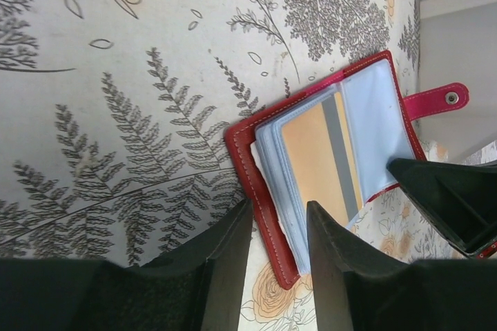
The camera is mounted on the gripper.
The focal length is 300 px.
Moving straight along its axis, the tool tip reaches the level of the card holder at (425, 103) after 104 mm.
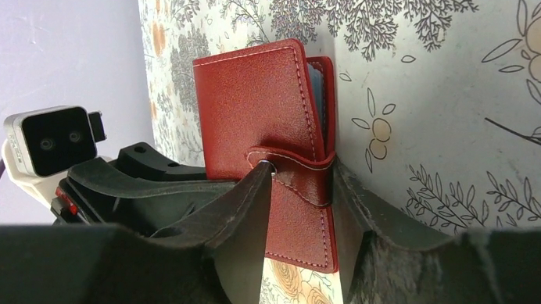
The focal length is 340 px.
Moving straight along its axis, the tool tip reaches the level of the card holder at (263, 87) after 26 mm.
